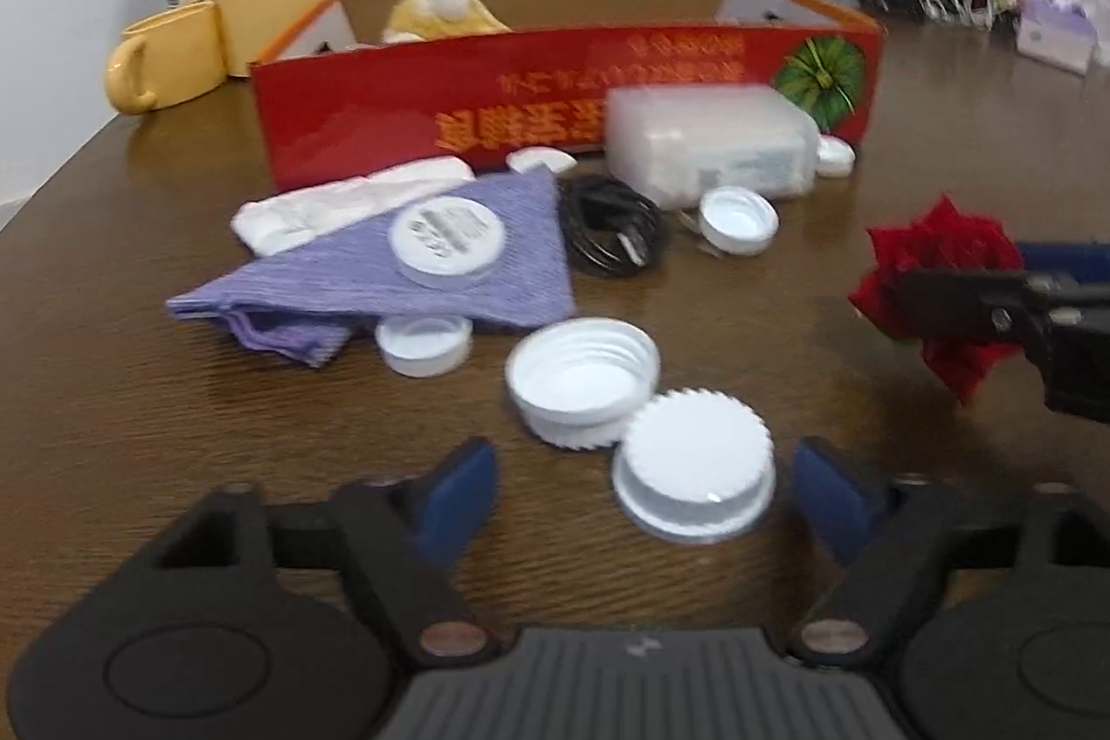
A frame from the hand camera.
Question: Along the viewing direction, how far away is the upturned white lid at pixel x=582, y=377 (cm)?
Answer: 17.2 centimetres

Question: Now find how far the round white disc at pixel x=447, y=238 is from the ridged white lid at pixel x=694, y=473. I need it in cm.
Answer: 12.0 centimetres

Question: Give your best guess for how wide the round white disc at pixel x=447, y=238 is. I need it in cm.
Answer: 4.0 centimetres

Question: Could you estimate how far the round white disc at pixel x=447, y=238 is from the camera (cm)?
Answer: 21.6 centimetres

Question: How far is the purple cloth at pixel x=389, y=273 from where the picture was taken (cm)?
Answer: 21.0 centimetres

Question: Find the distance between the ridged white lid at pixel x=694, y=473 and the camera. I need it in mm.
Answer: 149 millimetres

